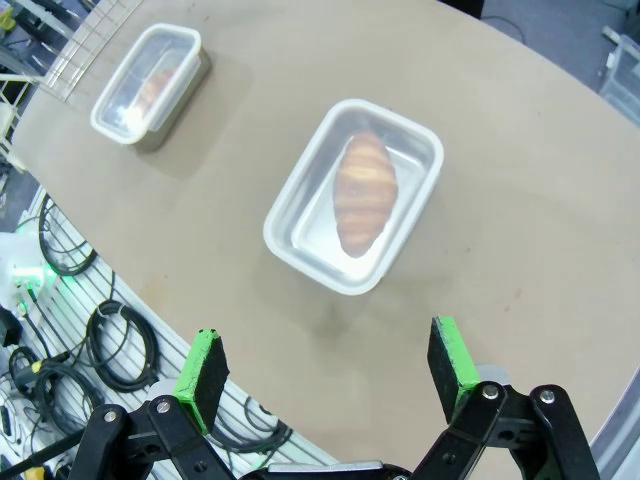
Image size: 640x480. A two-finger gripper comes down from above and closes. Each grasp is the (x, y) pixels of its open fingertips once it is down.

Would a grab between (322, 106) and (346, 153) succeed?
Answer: Yes

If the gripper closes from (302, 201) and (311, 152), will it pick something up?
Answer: No

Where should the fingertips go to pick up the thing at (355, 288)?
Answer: [[285, 165], [329, 187]]

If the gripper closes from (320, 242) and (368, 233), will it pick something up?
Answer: Yes

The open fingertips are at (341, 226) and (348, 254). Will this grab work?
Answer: No

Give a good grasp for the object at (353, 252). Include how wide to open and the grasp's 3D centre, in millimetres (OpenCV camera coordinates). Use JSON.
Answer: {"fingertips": [[332, 245], [358, 234]], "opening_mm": 33, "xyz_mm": [29, -8, 416]}

